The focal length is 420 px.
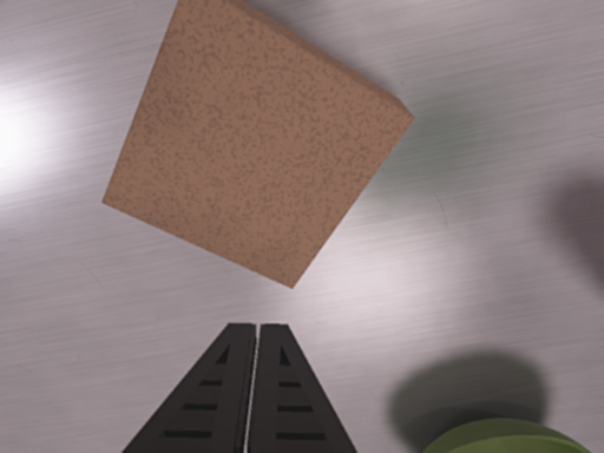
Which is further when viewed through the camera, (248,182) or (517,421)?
(517,421)

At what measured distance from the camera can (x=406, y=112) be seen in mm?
151

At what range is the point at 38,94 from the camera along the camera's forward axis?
6.95 inches

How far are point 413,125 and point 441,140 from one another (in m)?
0.015

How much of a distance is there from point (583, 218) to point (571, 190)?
19 millimetres

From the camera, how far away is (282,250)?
0.588 feet

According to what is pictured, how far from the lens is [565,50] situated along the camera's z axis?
0.168 meters

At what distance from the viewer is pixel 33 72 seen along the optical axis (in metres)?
0.172

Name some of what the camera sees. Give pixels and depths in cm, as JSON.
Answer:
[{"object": "box", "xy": [251, 139], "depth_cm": 15.5}]

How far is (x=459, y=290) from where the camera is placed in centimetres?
22.8

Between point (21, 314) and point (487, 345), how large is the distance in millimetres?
267

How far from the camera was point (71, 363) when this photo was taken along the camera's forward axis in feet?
0.842

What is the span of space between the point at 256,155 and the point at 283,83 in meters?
0.028

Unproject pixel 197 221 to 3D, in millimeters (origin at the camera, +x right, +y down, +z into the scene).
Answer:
(-43, -2, 172)

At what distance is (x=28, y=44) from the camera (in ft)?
0.547

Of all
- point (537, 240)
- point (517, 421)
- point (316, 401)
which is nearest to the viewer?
point (316, 401)

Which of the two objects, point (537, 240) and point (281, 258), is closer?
point (281, 258)

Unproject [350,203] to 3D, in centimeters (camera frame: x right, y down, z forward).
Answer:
(1.9, -0.9, 16.8)
